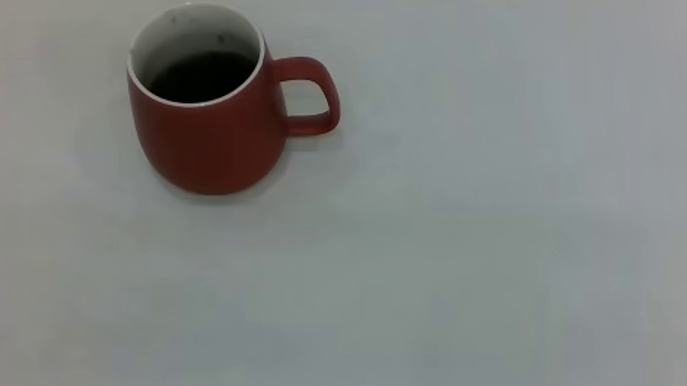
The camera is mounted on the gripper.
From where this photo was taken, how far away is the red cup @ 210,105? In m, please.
About 0.480 meters.

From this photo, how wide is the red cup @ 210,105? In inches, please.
roughly 3.8 inches

